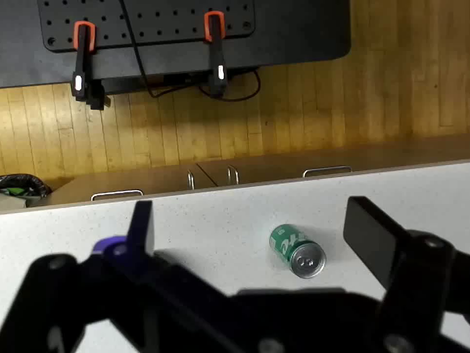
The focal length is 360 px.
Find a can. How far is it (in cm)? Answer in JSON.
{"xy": [292, 250], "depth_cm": 53.6}
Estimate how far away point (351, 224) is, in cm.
15.7
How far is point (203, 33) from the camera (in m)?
0.53
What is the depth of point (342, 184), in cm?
63.2
